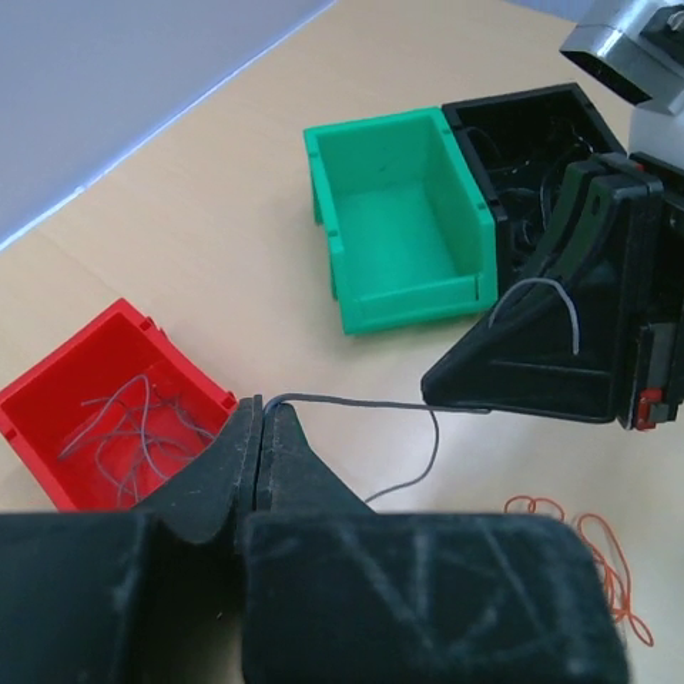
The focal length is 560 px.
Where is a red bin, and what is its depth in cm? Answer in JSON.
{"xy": [43, 426], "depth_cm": 40.5}
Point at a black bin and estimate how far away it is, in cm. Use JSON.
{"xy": [529, 136], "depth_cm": 49.9}
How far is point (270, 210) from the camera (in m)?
0.542
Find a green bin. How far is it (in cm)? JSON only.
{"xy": [399, 221], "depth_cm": 51.2}
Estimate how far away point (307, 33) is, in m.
0.695
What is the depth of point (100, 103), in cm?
55.6
